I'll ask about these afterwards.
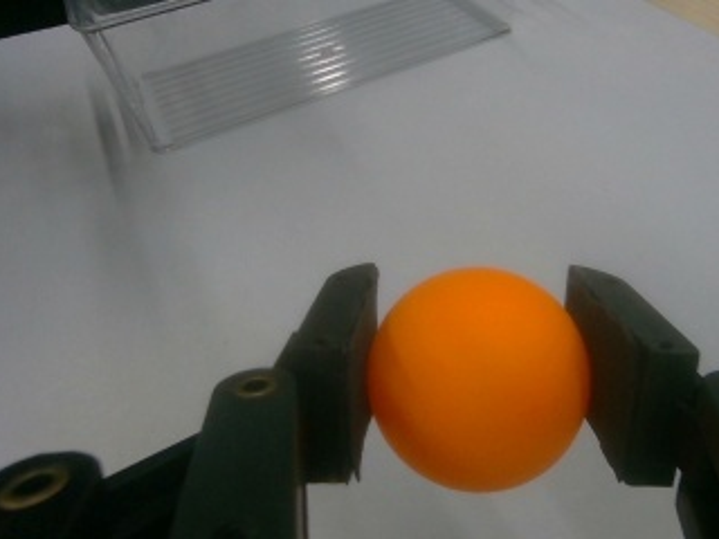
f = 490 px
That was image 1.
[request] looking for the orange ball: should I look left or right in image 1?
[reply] Right
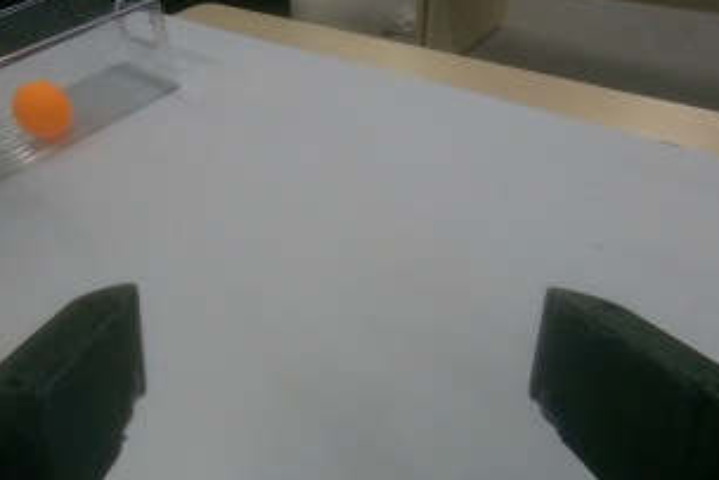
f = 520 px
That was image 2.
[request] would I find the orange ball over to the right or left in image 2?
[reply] Left
